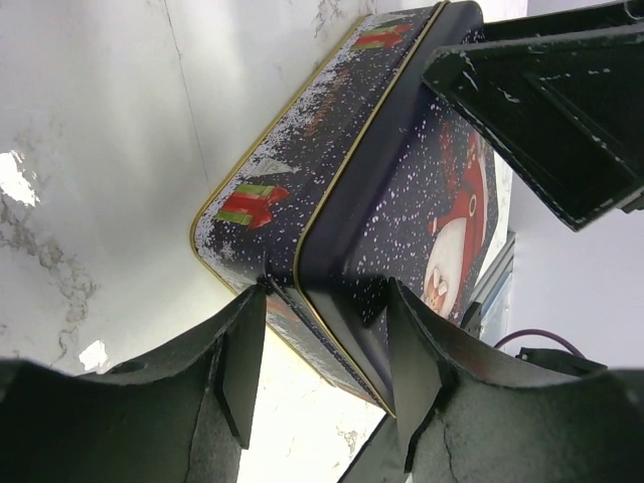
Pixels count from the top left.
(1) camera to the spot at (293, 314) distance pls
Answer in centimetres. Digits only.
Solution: 14.5
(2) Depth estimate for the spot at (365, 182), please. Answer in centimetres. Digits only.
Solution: 13.2
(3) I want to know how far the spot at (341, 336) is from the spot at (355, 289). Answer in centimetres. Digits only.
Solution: 2.1
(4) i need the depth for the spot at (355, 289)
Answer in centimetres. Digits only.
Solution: 12.8
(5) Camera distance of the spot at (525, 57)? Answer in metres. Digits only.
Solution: 0.130
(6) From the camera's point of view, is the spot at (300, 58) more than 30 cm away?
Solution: nope
